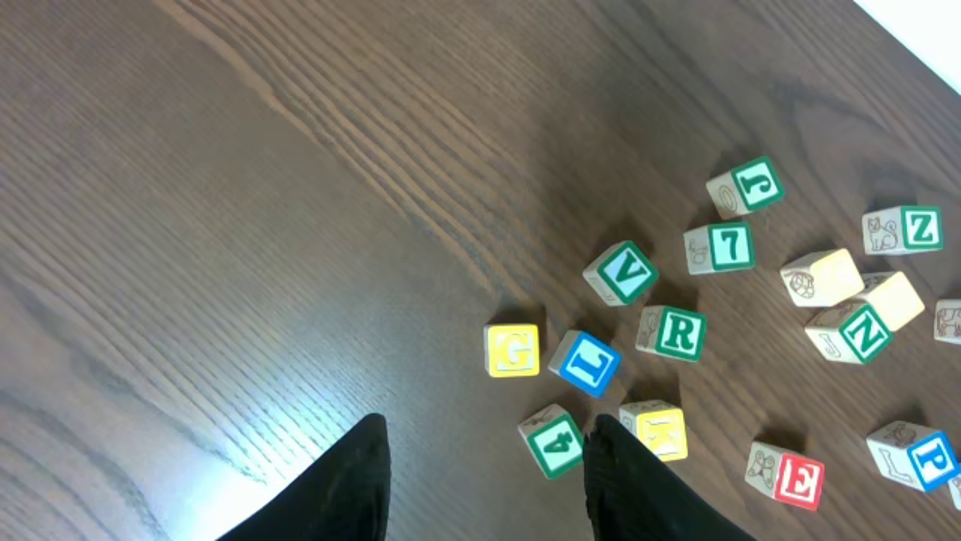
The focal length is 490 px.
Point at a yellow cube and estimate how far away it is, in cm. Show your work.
Location: (512, 344)
Edge pixels: (485, 350), (538, 350)
Span in pixels = 538 - 485 = 53 px
Physical span ≈ 3.1 cm
Depth = focal length * physical span / span in pixels = 490 * 3.1 / 53 = 28.7 cm
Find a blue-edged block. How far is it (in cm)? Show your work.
Location: (586, 361)
Edge pixels: (559, 347), (611, 377)
Span in pixels = sqrt((611 - 559)^2 + (377 - 347)^2) = 60 px
Physical span ≈ 3.6 cm
Depth = focal length * physical span / span in pixels = 490 * 3.6 / 60 = 29.4 cm
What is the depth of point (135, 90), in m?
0.312
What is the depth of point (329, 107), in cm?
32.3
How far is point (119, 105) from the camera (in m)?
0.310
